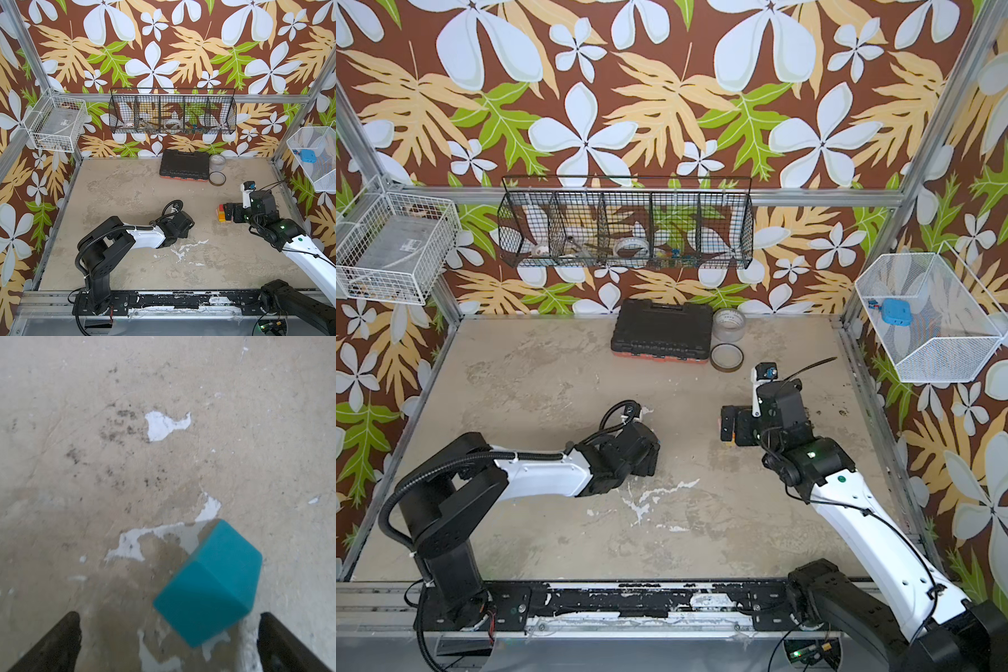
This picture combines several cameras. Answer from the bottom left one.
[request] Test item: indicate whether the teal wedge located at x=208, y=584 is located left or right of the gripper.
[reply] Right
